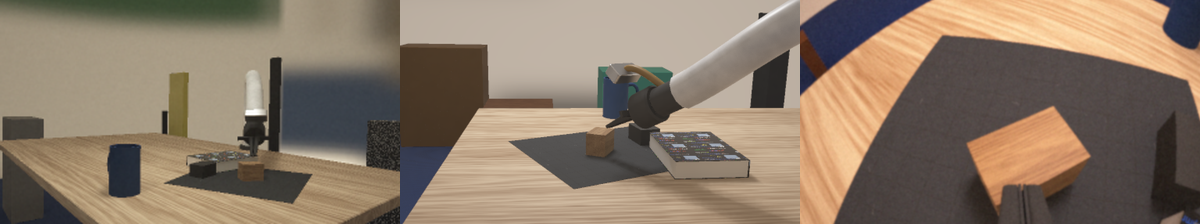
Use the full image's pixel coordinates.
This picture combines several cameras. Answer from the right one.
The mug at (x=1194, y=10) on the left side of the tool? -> no
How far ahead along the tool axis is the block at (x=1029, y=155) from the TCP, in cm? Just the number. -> 2.9
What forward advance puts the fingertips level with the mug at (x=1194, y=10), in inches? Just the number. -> 7.3
